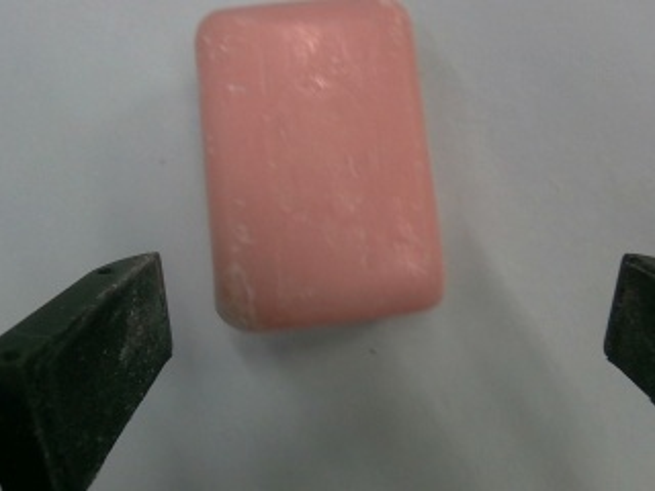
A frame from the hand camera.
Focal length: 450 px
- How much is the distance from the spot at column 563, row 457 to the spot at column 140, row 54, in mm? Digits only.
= 163
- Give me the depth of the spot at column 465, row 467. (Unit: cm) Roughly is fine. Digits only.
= 12
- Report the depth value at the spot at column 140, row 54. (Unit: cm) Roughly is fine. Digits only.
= 13
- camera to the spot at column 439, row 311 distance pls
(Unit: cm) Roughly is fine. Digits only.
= 12
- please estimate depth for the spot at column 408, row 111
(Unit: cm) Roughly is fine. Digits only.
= 10
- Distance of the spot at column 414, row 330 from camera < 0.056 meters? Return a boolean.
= false
